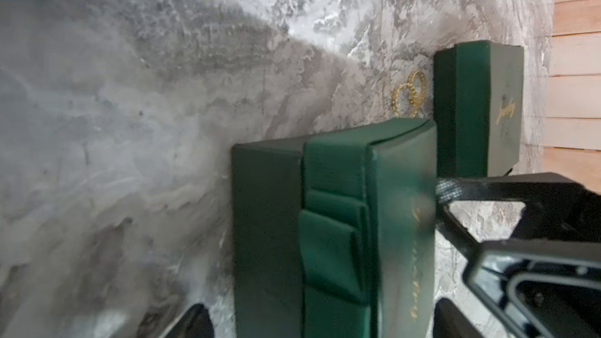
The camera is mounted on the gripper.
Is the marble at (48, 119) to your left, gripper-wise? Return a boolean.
true
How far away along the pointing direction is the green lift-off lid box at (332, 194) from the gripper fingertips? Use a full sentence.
The forward distance from the fingertips along the approach axis to the green lift-off lid box at (332, 194) is 6 millimeters.
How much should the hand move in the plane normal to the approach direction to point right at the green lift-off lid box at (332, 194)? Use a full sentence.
The alignment correction needed for the green lift-off lid box at (332, 194) in the gripper's own frame is 2 millimeters to the right and 35 millimeters up.
